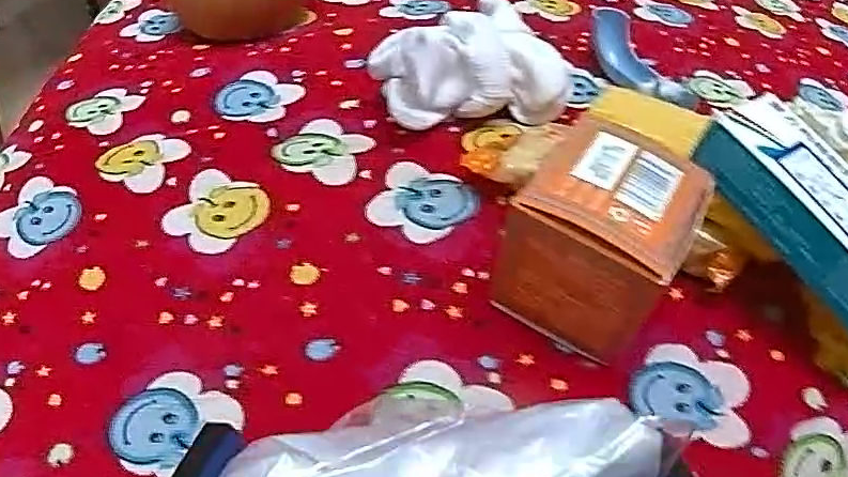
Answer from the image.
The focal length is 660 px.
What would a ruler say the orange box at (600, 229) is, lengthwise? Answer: 0.063 metres
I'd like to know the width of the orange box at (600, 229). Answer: 0.044 metres
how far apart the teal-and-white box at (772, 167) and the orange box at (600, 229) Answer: 0.061 metres
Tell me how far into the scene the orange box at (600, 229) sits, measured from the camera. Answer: 0.157 metres
